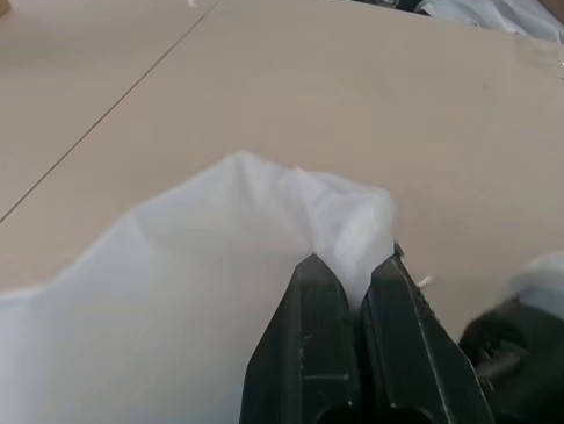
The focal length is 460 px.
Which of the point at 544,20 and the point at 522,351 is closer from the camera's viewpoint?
the point at 522,351

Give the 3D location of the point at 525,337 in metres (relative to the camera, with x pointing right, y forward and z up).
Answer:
(0.053, 0.095, -0.027)

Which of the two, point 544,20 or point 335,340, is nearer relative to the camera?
point 335,340

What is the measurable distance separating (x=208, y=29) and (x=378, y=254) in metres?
0.365

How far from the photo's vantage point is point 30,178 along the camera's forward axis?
9.98 inches

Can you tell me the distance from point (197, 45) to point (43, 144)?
156 mm

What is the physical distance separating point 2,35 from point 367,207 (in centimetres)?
38.0

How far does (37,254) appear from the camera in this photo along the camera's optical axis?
213 mm

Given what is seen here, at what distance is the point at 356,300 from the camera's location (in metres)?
0.074

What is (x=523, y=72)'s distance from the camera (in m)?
0.399

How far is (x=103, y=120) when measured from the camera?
0.296 meters

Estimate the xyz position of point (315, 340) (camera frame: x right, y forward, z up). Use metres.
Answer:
(0.005, 0.065, -0.019)

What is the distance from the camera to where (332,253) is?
8.3 cm

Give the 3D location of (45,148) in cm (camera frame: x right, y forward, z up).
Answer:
(-13.8, 27.3, 3.7)

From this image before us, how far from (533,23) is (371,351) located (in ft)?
3.321

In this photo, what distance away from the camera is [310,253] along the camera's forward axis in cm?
8.3

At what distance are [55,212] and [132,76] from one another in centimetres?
14.0

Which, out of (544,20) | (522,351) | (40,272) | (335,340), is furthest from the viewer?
(544,20)

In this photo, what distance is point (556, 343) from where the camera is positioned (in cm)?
8.9

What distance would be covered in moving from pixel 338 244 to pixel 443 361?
3.0cm

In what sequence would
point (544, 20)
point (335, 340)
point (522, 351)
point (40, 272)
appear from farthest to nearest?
point (544, 20), point (40, 272), point (522, 351), point (335, 340)

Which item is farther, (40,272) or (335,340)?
(40,272)

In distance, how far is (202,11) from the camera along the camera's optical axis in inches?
16.62
